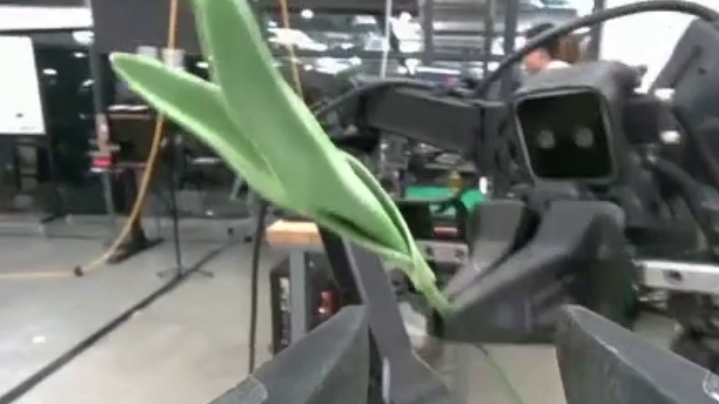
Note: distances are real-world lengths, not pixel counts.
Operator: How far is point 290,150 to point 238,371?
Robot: 258.1 centimetres.
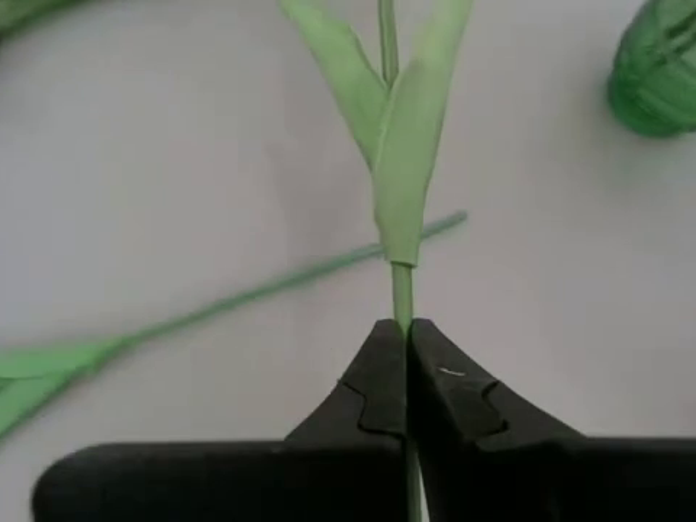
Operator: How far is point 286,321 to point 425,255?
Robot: 7.6 centimetres.
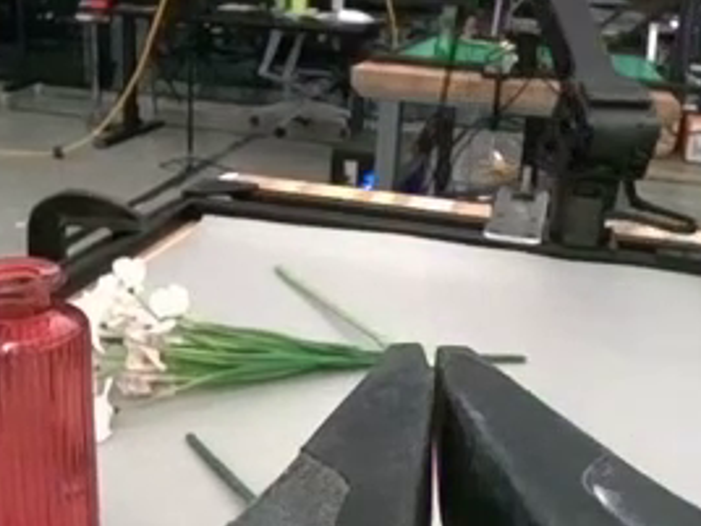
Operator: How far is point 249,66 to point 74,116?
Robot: 117.6 centimetres.
